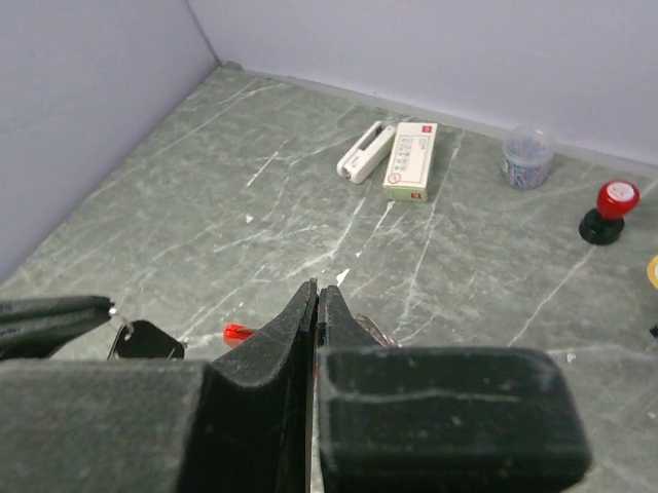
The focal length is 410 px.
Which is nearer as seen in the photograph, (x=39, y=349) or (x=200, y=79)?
(x=39, y=349)

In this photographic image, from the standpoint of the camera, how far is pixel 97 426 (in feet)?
0.101

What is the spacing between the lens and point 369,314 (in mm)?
476

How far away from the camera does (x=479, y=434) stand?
0.030 metres

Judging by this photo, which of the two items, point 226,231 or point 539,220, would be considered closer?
point 539,220

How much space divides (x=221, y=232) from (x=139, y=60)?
39.1cm

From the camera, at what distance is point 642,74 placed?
1.415ft

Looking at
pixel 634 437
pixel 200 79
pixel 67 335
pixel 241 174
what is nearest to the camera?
pixel 67 335

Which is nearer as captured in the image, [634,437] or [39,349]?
[39,349]

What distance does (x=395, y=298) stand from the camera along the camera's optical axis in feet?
1.572

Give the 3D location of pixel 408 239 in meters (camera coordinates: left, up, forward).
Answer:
(-0.092, 0.005, 0.516)

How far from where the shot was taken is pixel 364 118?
25.60 inches

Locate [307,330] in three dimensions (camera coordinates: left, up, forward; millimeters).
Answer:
(7, -21, 98)

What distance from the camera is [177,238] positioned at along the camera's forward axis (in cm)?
61.1

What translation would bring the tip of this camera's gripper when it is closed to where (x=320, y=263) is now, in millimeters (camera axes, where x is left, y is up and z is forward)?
(18, -9, 379)

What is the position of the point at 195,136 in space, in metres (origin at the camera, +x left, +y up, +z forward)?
(0.255, 0.195, 0.729)

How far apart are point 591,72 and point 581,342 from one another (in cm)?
30.5

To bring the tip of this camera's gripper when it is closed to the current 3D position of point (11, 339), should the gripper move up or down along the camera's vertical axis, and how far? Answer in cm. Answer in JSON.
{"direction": "down", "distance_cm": 2.2}

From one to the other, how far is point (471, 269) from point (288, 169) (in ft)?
1.035

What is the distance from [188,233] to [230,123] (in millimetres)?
234

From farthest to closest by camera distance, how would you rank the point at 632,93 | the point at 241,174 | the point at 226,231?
1. the point at 241,174
2. the point at 226,231
3. the point at 632,93

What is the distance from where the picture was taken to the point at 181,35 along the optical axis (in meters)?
0.775

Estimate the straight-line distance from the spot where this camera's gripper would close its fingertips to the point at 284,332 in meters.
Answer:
0.054

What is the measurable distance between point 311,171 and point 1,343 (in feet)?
1.604

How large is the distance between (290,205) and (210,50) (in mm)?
475

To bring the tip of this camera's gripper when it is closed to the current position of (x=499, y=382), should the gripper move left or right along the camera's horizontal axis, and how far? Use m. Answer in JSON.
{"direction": "right", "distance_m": 0.016}

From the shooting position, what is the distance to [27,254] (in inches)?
26.93
